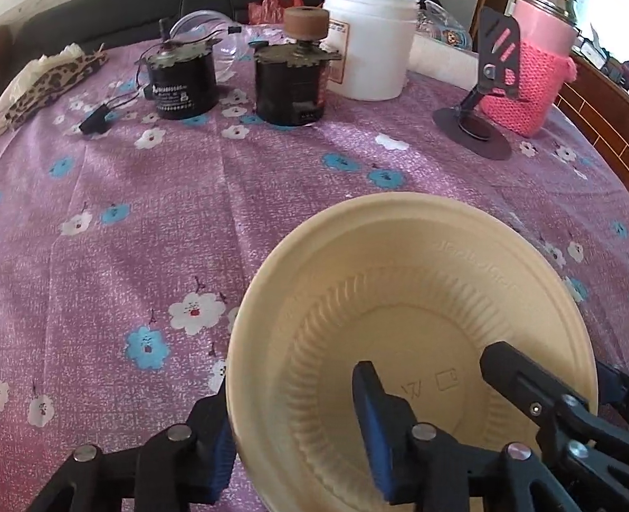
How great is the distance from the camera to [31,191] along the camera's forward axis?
0.619 ft

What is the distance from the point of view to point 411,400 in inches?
5.08

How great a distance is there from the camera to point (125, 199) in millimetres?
185

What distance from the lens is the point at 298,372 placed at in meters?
0.118

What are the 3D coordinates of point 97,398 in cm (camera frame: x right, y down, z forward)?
(-10.0, 6.3, 11.4)

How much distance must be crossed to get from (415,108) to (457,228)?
19.9 centimetres

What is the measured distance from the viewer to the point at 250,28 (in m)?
0.360

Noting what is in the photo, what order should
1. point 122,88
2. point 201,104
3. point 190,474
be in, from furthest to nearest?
1. point 122,88
2. point 201,104
3. point 190,474

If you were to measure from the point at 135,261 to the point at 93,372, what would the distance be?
0.211ft

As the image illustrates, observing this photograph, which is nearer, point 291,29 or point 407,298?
point 407,298

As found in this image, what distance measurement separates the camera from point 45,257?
0.154 meters

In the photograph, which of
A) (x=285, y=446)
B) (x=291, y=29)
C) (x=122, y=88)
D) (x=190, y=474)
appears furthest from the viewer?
(x=122, y=88)

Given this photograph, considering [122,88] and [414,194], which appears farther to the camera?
[122,88]

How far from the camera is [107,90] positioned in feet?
0.944

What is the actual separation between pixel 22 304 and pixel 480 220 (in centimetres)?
25.2

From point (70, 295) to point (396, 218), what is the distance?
0.173 metres

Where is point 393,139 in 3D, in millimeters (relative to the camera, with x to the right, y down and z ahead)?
(56, -82, 213)

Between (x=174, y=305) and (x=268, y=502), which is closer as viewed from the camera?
(x=268, y=502)

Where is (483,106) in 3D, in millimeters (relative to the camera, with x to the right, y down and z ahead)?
(186, -168, 298)

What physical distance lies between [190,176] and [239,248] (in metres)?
0.072

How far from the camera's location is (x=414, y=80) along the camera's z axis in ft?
1.062

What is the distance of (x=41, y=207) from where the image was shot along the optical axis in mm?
178

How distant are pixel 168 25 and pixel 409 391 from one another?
1.021 ft
